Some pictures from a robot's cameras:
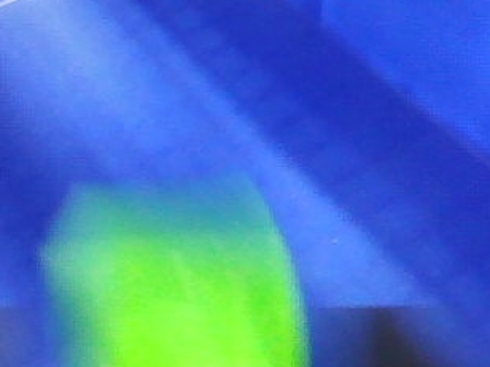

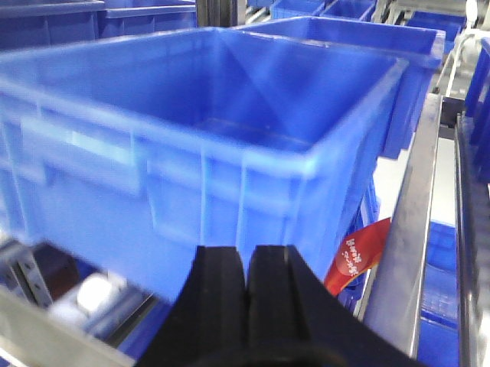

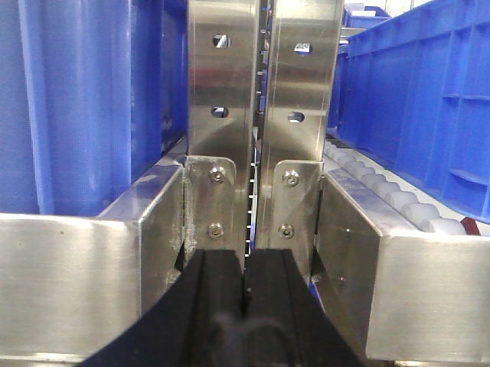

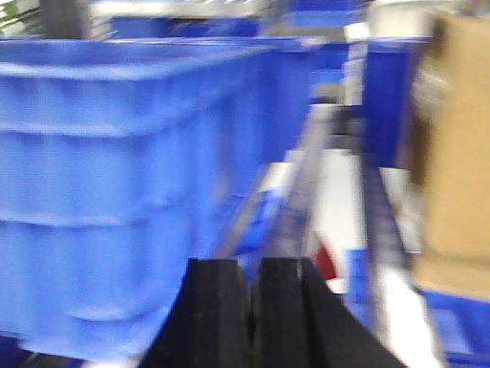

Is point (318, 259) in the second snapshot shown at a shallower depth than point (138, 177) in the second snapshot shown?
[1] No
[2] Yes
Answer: 1
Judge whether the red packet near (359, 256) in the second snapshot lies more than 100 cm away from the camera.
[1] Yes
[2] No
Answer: 2
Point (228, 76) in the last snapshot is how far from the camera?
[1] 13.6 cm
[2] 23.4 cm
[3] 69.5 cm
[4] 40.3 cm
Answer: 4
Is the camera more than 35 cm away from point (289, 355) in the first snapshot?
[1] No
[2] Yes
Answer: 1
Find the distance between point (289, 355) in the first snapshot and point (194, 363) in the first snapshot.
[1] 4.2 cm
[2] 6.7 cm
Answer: 1
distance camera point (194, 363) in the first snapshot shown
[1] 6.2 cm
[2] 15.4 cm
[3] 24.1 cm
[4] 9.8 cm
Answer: 2
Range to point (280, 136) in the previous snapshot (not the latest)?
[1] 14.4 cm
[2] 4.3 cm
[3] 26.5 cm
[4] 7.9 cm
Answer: 3
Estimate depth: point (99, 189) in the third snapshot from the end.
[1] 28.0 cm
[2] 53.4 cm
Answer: 1
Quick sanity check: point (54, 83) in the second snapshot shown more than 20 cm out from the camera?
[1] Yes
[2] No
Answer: 1
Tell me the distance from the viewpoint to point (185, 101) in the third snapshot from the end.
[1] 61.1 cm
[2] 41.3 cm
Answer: 1
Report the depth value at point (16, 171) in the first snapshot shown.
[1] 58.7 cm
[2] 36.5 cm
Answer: 2
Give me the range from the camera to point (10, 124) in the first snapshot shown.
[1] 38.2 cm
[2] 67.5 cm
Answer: 1
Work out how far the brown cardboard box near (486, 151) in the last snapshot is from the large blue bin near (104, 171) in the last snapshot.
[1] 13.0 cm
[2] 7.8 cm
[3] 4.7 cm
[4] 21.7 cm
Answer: 4
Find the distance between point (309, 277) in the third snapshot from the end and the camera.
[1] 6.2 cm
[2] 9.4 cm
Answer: 2
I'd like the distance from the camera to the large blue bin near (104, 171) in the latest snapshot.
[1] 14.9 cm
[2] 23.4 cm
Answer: 2
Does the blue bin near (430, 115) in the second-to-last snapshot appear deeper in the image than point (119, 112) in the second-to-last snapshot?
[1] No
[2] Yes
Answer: 2
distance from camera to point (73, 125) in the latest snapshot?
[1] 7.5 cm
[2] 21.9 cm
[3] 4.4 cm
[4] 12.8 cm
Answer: 2
